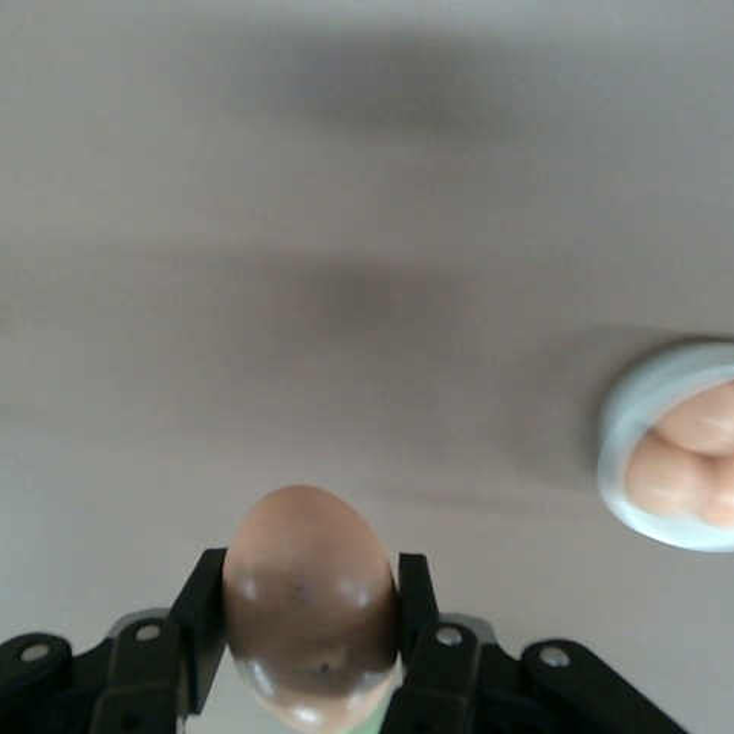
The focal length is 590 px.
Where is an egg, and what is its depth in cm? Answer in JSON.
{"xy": [308, 601], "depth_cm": 12.6}
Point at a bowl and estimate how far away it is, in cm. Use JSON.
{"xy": [724, 444], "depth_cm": 28.5}
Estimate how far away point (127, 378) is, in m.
0.352
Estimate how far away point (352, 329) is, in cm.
32.4
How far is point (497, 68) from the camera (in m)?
0.253
